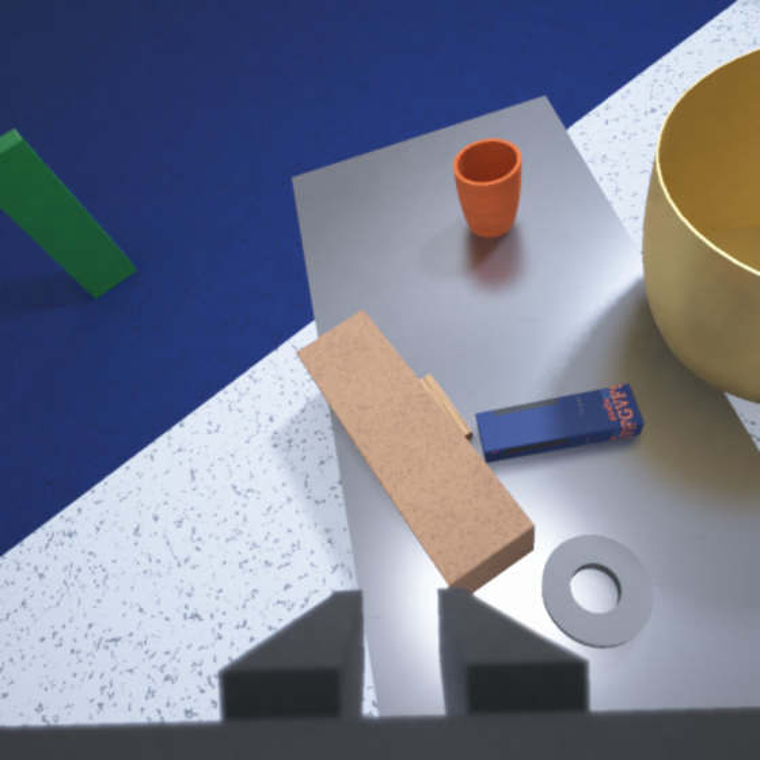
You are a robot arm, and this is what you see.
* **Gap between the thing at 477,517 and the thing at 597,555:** 0.5 in
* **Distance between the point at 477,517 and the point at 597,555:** 3.7 in
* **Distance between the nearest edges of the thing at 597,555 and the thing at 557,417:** 2.9 in
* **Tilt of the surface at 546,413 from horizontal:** 0°
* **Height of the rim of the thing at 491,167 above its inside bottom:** 2.8 in
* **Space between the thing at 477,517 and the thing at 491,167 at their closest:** 6.1 in
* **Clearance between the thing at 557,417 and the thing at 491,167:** 7.8 in
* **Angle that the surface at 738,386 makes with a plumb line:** 18°
